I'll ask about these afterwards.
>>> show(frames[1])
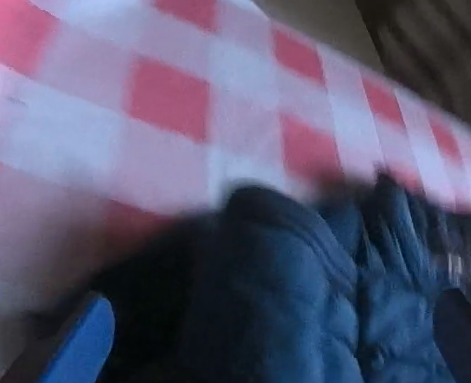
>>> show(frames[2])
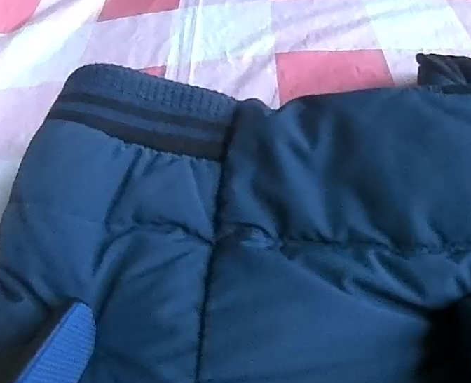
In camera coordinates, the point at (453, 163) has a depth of 4.4 inches.
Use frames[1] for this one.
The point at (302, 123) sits 13.4 inches from the camera.
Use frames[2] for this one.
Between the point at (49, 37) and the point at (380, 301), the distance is 10.2 inches.
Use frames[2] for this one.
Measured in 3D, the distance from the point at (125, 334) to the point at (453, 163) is 4.0 inches.
